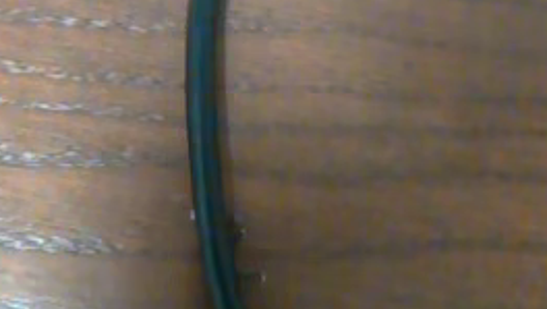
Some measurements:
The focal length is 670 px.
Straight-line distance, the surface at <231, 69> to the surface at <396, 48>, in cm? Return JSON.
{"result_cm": 2.5}
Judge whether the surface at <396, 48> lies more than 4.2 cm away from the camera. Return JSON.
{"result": true}
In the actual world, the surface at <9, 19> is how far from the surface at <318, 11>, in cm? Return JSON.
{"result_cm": 4.6}
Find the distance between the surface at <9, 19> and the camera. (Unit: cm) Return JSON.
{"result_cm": 9.7}
